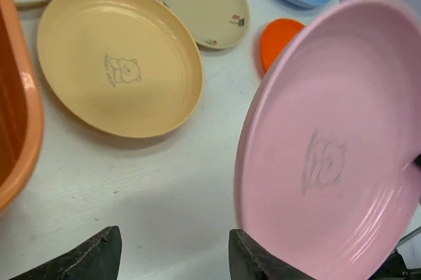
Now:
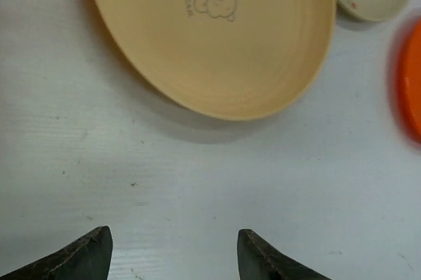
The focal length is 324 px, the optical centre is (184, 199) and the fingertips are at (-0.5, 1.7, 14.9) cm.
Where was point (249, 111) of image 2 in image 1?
[170, 125]
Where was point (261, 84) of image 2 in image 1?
[172, 108]
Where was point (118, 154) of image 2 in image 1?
[101, 178]
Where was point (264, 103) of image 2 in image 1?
[176, 118]
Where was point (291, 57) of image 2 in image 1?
[184, 87]
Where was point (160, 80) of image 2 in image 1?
[111, 128]
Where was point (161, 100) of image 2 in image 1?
[115, 139]
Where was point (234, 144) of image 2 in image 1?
[169, 149]
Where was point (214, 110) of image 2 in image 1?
[149, 133]
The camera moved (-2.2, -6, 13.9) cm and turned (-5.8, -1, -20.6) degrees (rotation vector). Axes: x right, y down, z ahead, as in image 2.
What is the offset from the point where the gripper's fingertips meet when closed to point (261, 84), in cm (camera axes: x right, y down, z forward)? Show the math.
In image 1: (172, 108)
Lens distortion: small
Corrected for the turn = (172, 108) rotated by (5.8, 1, 20.6) degrees = (217, 75)
Parallax in x = 217 − 261 = -44 px
Pixels from centre = 217 − 184 = 33 px
Depth = (focal length × move right − pixels from centre × move ahead) / parallax = (324 × (-2.2) − 33 × 13.9) / (-44) = (-712.8 − 458.7) / (-44) = -1171.5 / (-44) = 26.6 cm
Right of the camera = (x − centre x) × depth / focal length = (261 − 184) × 26.6 / 324 = 6.3 cm
Down from the camera = (y − centre y) × depth / focal length = (84 − 199) × 26.6 / 324 = -9.4 cm
Offset = (right, down, depth) − fingertips = (6.3, -9.4, 26.6) − (-0.5, 1.7, 14.9) = (6.8, -11.1, 11.7) cm
Between the fingers? no
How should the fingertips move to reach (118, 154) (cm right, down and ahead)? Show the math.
In image 1: (101, 178)
Lens distortion: small
Corrected for the turn = (101, 178) rotated by (5.8, 1, 20.6) degrees = (124, 118)
Parallax in y = 118 − 154 = -36 px
Pixels from centre = 118 − 199 = -81 px
Depth = (focal length × move down − pixels from centre × move ahead) / parallax = (324 × (-6) − (-81) × 13.9) / (-36) = (-1944 − (-1125.9)) / (-36) = -818.1 / (-36) = 22.7 cm
Right of the camera = (x − centre x) × depth / focal length = (118 − 184) × 22.7 / 324 = -4.6 cm
Down from the camera = (y − centre y) × depth / focal length = (154 − 199) × 22.7 / 324 = -3.2 cm
Offset = (right, down, depth) − fingertips = (-4.6, -3.2, 22.7) − (-0.5, 1.7, 14.9) = (-4.1, -4.9, 7.8) cm
Between the fingers? no
